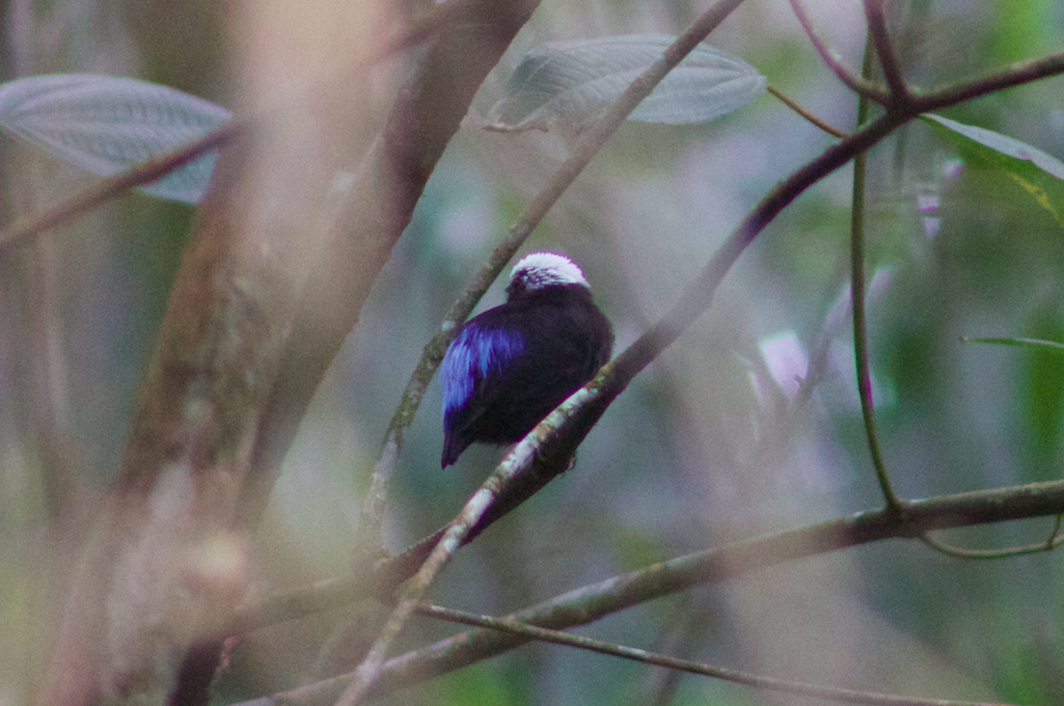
**Question:** How far off is the thin twig near (859, 302) from whoever took this picture, in inches?
**Answer:** about 15.0in

